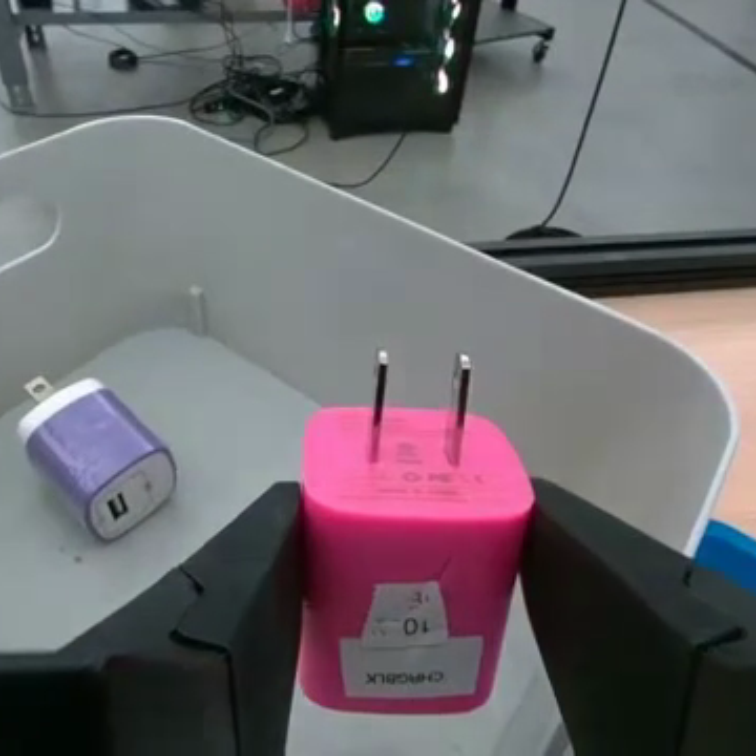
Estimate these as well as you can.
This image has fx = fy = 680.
### A speaker who always confuses left and right asks for 'the right one' of the pink plug-in charger at (414, 479) and the plug at (97, 452) in this picture. Which do they actually want, the pink plug-in charger at (414, 479) or the plug at (97, 452)? Format: JSON
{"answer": "the plug"}

### Which side of the plug at (97, 452) is the pink plug-in charger at (414, 479) on, right or left? Format: JSON
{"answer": "right"}

### If you set aside whichever of the pink plug-in charger at (414, 479) and the plug at (97, 452) is farther from the camera, is the plug at (97, 452) what remains? Format: JSON
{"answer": "no"}

